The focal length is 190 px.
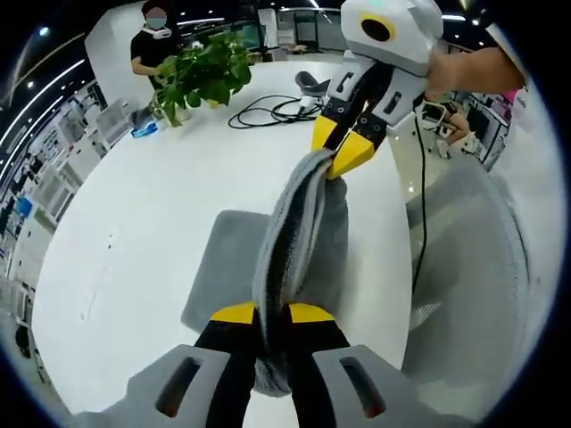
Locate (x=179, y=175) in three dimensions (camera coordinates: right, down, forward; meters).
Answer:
(-0.241, -0.103, 0.409)

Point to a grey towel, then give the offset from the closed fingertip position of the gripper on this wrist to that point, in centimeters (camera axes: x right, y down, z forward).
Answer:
(286, 233), offset (0.7, -4.1, -0.4)

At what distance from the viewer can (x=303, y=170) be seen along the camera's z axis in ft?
0.447

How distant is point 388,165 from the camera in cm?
37.0

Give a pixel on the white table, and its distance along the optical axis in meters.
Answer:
[152, 196], 0.380 meters

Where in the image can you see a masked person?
(153, 41)

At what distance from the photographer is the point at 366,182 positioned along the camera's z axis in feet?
1.130

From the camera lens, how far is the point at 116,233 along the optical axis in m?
0.328

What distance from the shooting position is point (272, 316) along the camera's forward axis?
9.7 cm

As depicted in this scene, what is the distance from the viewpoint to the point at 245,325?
8.1cm

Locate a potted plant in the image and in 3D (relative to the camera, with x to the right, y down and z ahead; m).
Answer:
(201, 71), at (-0.226, -0.423, 0.394)

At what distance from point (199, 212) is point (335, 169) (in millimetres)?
273

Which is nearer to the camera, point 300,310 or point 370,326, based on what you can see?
point 300,310

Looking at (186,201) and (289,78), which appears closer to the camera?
(186,201)

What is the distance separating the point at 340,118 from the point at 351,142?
2.7 cm

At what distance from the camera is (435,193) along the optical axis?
0.246m

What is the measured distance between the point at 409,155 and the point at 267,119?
6.504 ft

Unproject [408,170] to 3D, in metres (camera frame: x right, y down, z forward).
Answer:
(1.329, -0.483, 1.584)

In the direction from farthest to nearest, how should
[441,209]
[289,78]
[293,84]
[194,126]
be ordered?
1. [289,78]
2. [293,84]
3. [194,126]
4. [441,209]

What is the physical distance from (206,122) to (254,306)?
64.2cm

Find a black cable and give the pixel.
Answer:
[268, 108]

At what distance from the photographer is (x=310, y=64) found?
1.074 metres
